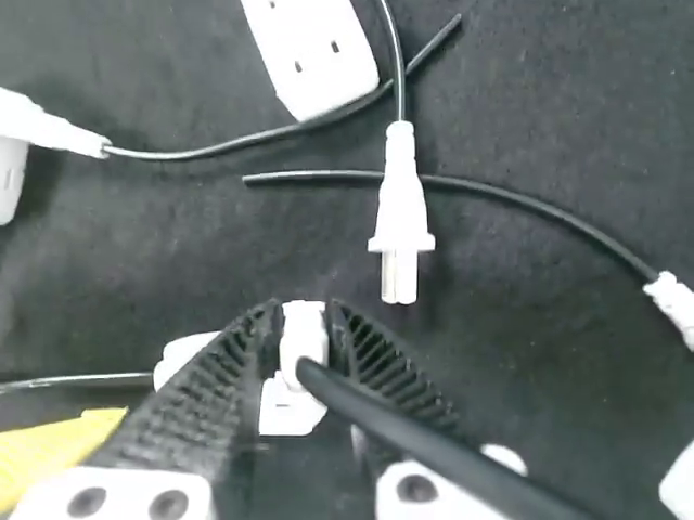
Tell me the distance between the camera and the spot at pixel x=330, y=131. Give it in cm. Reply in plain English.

The spot at pixel x=330, y=131 sits 16 centimetres from the camera.

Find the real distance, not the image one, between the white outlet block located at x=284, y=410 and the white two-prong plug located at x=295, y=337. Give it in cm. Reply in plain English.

Going straight from the white outlet block located at x=284, y=410 to the white two-prong plug located at x=295, y=337 covers 4 centimetres.

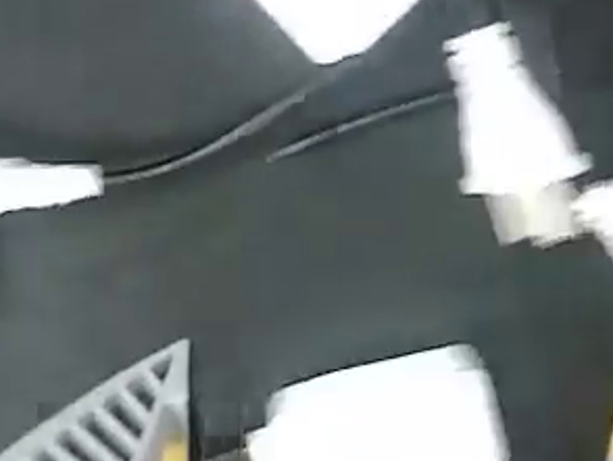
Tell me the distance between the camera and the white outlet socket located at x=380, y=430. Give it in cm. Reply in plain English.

The white outlet socket located at x=380, y=430 sits 24 centimetres from the camera.

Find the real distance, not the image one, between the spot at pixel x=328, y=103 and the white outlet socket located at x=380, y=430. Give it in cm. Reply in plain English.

Going straight from the spot at pixel x=328, y=103 to the white outlet socket located at x=380, y=430 covers 8 centimetres.

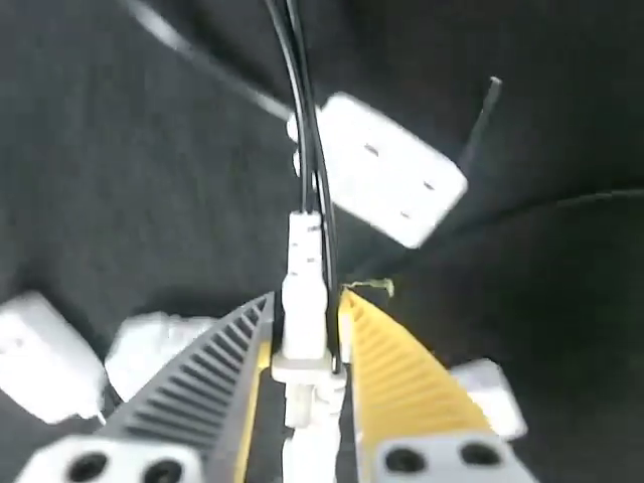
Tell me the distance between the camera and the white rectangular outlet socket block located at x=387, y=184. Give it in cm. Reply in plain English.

The white rectangular outlet socket block located at x=387, y=184 sits 15 centimetres from the camera.

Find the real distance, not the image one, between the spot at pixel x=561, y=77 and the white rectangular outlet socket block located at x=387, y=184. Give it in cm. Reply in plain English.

Going straight from the spot at pixel x=561, y=77 to the white rectangular outlet socket block located at x=387, y=184 covers 7 centimetres.

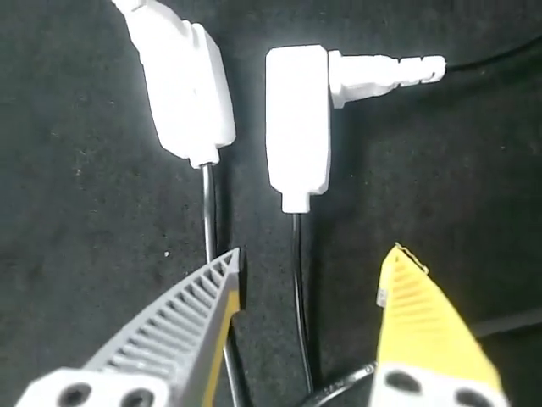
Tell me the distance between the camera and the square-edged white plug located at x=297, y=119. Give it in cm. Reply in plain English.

The square-edged white plug located at x=297, y=119 sits 12 centimetres from the camera.

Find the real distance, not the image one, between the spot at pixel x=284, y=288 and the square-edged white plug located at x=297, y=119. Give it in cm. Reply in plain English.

Going straight from the spot at pixel x=284, y=288 to the square-edged white plug located at x=297, y=119 covers 6 centimetres.

